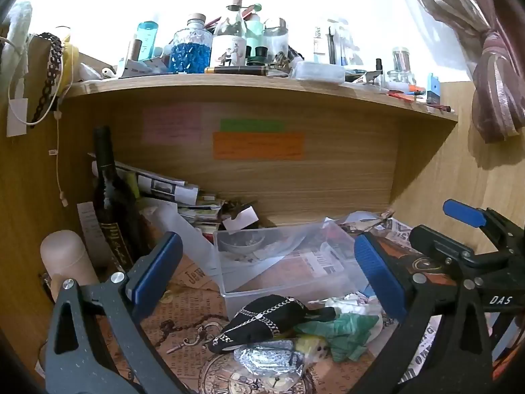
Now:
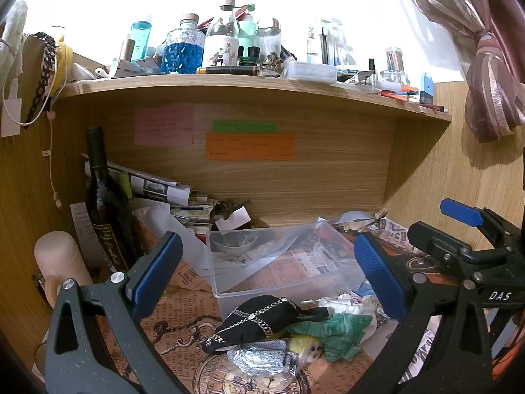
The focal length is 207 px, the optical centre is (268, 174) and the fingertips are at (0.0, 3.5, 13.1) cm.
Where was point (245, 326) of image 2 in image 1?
[252, 325]
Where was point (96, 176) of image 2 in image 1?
[103, 176]
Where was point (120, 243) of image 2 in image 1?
[127, 242]
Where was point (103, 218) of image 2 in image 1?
[110, 217]
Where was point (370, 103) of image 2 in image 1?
[377, 103]
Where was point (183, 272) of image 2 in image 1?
[190, 272]
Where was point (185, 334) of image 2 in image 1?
[192, 334]
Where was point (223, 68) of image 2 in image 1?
[231, 68]
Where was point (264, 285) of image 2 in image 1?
[270, 284]
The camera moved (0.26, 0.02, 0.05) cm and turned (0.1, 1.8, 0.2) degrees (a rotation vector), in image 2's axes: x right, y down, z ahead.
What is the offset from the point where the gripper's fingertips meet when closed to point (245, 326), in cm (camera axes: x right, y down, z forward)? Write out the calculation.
Same point in image 1: (252, 325)
Lens distortion: too large to triangulate
Depth by eye ≈ 17.5 cm
Right of the camera ≈ -2.4 cm
Down from the camera ≈ 16.1 cm
From the fingertips = (right, down, depth) − fingertips = (-2.4, 16.1, 17.5) − (0.0, 3.5, 13.1) = (-2.4, 12.6, 4.4) cm
If I closed now, would that point be between the fingertips? no
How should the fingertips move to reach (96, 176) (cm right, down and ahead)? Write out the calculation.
Same point in image 1: (103, 176)
Lens distortion: too large to triangulate
Depth by eye ≈ 21.4 cm
Right of the camera ≈ -23.9 cm
Down from the camera ≈ 0.3 cm
From the fingertips = (right, down, depth) − fingertips = (-23.9, 0.3, 21.4) − (0.0, 3.5, 13.1) = (-23.9, -3.2, 8.3) cm
If I closed now, would that point be between the fingertips? no
